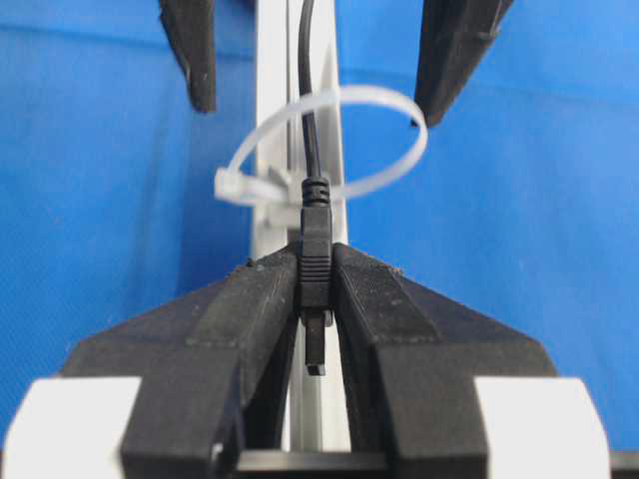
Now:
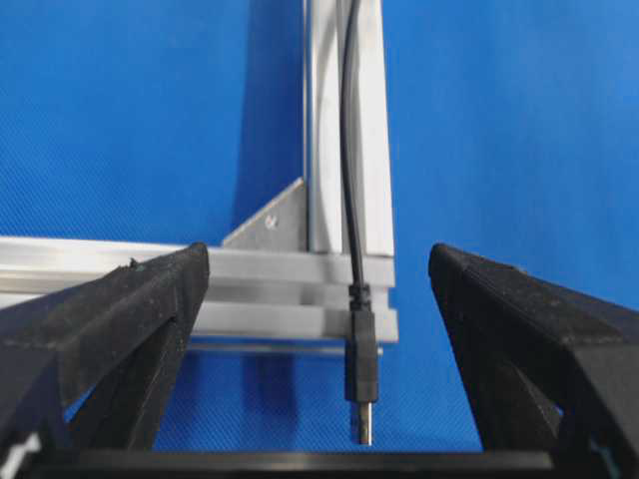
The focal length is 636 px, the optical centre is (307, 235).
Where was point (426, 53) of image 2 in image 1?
hidden
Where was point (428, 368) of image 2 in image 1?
out of view
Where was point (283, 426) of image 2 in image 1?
out of view
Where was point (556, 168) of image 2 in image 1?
out of view
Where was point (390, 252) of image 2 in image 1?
out of view
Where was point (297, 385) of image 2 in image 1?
out of view
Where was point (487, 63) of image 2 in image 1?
[515, 316]
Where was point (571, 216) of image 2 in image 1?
out of view
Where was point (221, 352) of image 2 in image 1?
out of view
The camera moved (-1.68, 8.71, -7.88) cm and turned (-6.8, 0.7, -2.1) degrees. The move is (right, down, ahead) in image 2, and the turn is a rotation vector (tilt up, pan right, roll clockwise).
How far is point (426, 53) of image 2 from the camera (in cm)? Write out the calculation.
Match in image 1: hidden, so can't triangulate
Estimated depth ≈ 29.9 cm
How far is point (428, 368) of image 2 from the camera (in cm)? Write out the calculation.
Match in image 1: out of view, so can't triangulate
Estimated depth ≈ 23.9 cm
